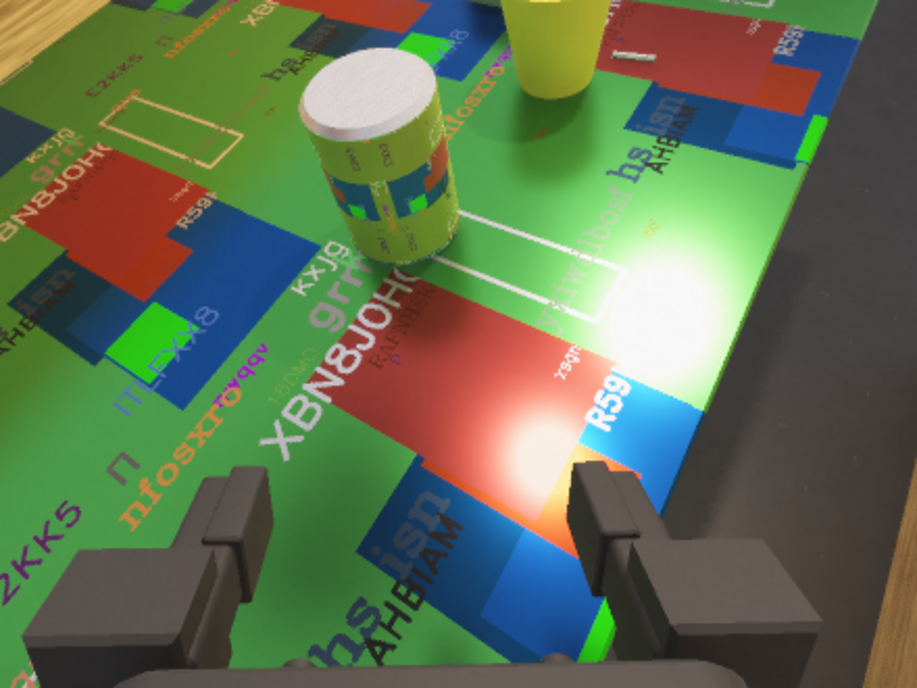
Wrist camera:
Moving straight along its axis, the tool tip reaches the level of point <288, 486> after 14.4 cm.
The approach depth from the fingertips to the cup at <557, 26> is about 31.8 cm.
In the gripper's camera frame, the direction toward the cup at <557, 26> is up.
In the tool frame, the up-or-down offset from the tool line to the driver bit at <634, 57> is 8.8 cm up.
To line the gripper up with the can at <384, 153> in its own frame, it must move 4.3 cm up.
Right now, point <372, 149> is 20.4 cm from the gripper tips.
